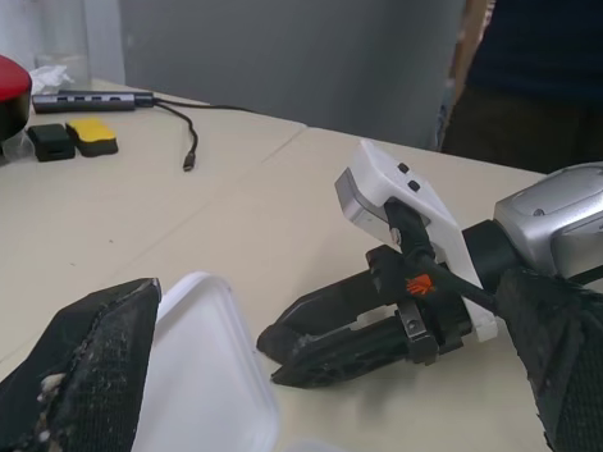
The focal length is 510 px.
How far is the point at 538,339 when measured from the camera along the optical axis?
3.40 inches

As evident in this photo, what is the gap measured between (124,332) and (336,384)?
0.674ft

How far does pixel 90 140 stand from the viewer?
530 mm

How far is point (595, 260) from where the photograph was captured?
0.233m

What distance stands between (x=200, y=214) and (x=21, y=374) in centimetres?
37.8

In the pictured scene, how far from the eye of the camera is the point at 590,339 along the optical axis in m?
0.073

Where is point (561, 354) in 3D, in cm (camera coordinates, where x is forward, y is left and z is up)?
(7.9, -4.1, -2.0)

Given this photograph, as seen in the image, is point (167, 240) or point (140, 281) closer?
point (140, 281)

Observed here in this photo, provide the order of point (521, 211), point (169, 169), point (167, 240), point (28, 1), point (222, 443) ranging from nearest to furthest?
point (222, 443) → point (521, 211) → point (167, 240) → point (169, 169) → point (28, 1)

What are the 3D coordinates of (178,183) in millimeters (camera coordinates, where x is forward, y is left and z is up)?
(491, 119, 41)

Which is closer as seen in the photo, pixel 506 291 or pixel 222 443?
pixel 506 291

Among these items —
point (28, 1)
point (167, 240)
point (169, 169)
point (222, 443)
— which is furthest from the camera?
point (28, 1)

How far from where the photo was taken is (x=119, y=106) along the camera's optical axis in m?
0.679

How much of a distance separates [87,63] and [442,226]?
672mm

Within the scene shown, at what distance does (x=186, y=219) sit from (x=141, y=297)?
1.133 ft

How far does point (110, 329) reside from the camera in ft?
0.249

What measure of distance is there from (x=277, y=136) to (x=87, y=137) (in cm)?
22.0

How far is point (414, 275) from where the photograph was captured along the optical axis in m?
0.212

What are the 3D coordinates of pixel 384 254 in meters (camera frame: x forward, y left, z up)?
(0.248, -0.041, -0.014)

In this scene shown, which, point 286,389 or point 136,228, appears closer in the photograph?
point 286,389

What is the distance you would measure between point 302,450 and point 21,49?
0.722m

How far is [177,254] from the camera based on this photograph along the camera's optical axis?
38.0cm

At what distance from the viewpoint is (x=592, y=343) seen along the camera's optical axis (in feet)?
0.239
